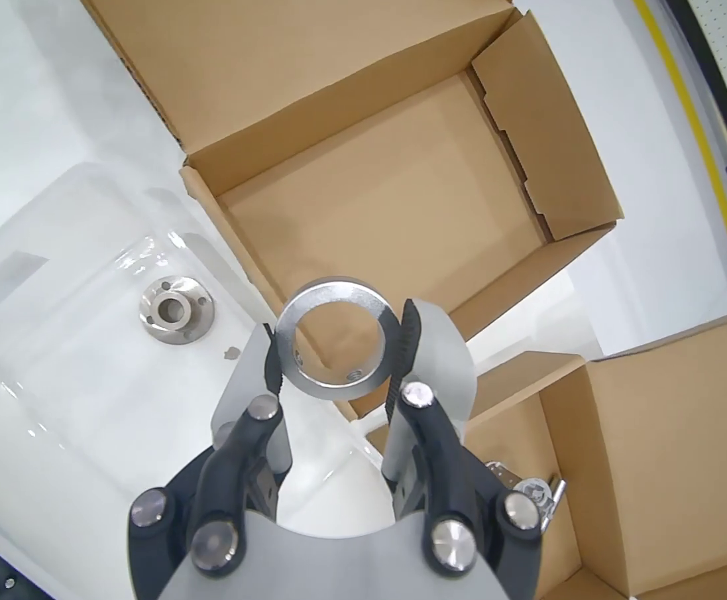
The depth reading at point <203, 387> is 265 millimetres.
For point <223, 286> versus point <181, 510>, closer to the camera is point <181, 510>.
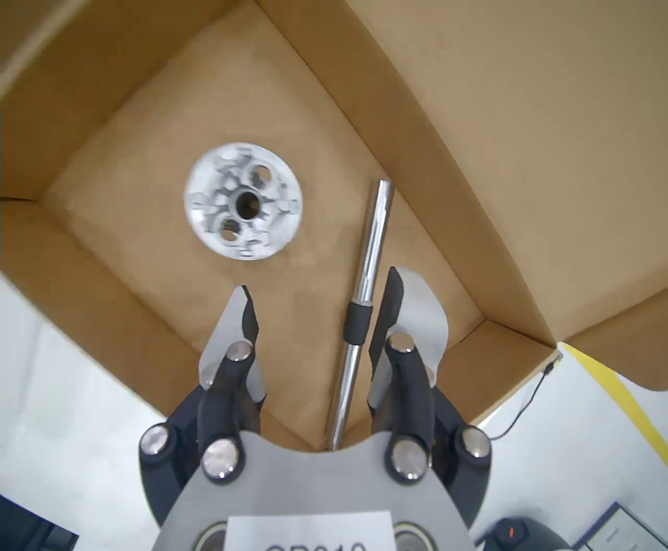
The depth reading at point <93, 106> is 144 millimetres.
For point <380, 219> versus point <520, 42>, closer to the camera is point <520, 42>.
